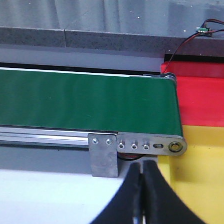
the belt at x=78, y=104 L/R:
left
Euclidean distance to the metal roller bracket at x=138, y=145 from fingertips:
16.8 centimetres
